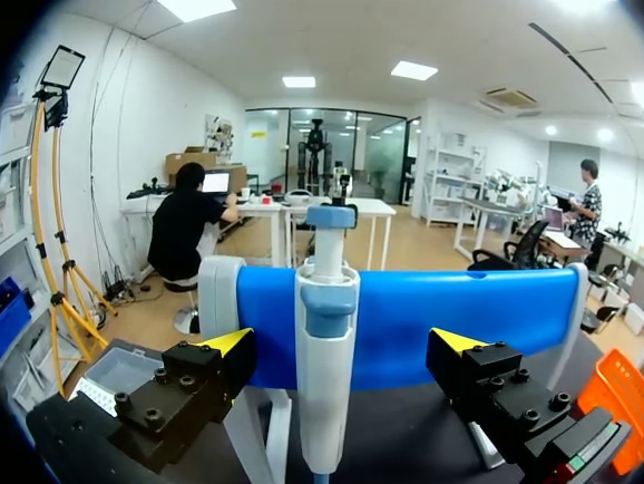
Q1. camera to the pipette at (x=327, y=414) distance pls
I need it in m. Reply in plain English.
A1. The range from the camera to the pipette at (x=327, y=414) is 0.082m.

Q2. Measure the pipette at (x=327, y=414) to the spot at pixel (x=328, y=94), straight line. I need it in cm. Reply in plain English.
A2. The distance from the pipette at (x=327, y=414) to the spot at pixel (x=328, y=94) is 556.4cm.

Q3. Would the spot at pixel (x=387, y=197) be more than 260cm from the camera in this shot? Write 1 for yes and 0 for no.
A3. 1

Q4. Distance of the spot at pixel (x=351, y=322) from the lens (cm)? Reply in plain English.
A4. In camera coordinates, the spot at pixel (x=351, y=322) has a depth of 8.2cm.

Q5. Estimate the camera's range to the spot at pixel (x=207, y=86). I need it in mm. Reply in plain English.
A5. The estimated depth of the spot at pixel (x=207, y=86) from the camera is 3009mm.

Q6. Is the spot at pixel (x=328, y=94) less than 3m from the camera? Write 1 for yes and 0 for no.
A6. 0

